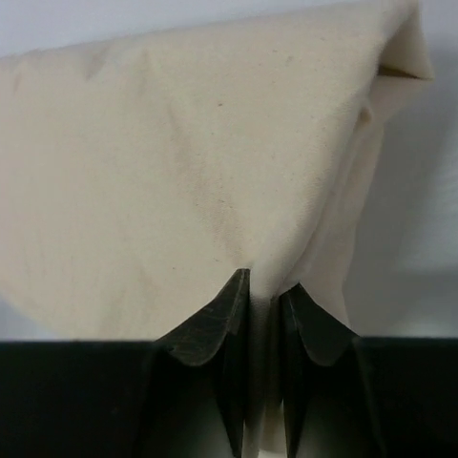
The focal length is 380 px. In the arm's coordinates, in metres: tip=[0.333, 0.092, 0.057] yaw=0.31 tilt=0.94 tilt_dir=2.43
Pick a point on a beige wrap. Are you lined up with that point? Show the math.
Beige wrap: at (182, 162)
Spot straight below the gripper: (317, 255)
Gap right in the image ≈ -0.059 m
Gap up in the image ≈ 0.047 m
Image right, in the arm's axes = (cos(yaw), sin(yaw)) = (cos(0.31), sin(0.31)) = (0.952, 0.305)
Image up, in the arm's axes = (-sin(yaw), cos(yaw)) = (-0.305, 0.952)
Move = gap right × image right + gap up × image up = -0.059 × (0.952, 0.305) + 0.047 × (-0.305, 0.952) = (-0.071, 0.027) m
Goal = tip + move = (0.333, 0.092) + (-0.071, 0.027) = (0.262, 0.119) m
Distance to move = √((-0.071)² + 0.027²) = 0.076 m
Lined up (within 0.02 m)? 0.076 ≥ 0.02, so no
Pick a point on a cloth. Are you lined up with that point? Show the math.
Cloth: at (264, 291)
Spot straight below the gripper: (317, 255)
Gap right in the image ≈ 0.022 m (measured in the arm's xy plane; from this camera angle, the point appears left of the landing spot)
Gap up in the image ≈ 0.004 m
Image right, in the arm's axes = (cos(yaw), sin(yaw)) = (cos(0.31), sin(0.31)) = (0.952, 0.305)
Image up, in the arm's axes = (-sin(yaw), cos(yaw)) = (-0.305, 0.952)
Move = gap right × image right + gap up × image up = 0.022 × (0.952, 0.305) + 0.004 × (-0.305, 0.952) = (0.020, 0.011) m
Goal = tip + move = (0.333, 0.092) + (0.020, 0.011) = (0.353, 0.103) m
Distance to move = √(0.020² + 0.011²) = 0.023 m
Lined up (within 0.02 m)? 0.023 ≥ 0.02, so no
